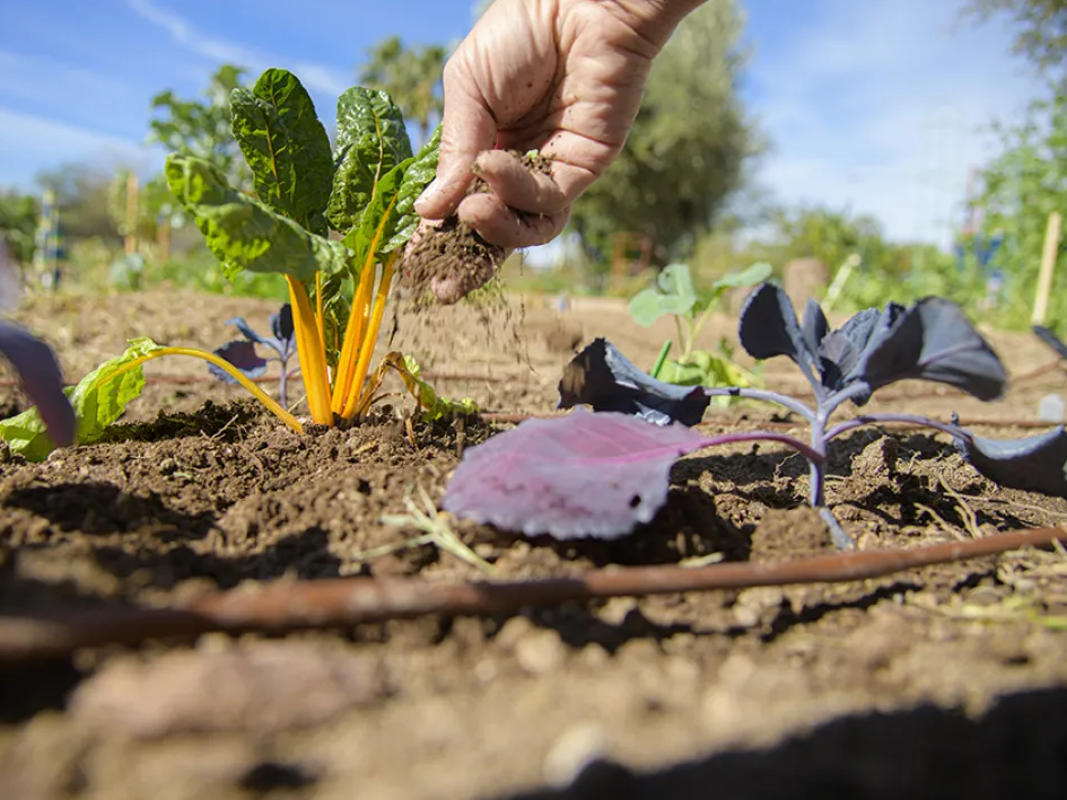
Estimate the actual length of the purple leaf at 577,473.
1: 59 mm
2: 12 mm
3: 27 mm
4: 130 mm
4
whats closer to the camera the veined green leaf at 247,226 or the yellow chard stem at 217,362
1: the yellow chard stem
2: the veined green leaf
2
